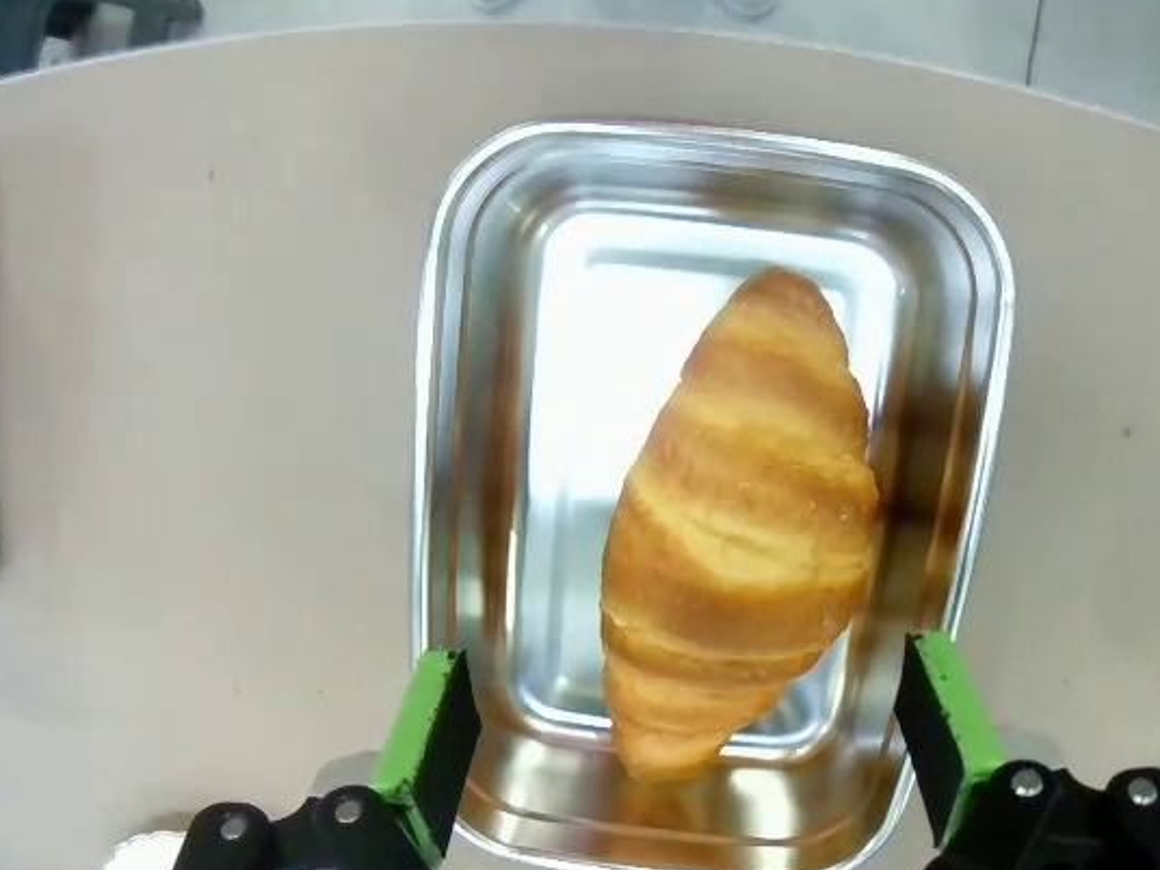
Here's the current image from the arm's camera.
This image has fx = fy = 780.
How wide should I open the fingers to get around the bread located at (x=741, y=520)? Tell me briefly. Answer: 6.5 centimetres or so.
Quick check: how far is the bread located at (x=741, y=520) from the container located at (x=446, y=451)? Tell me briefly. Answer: The distance is about 6.8 centimetres.
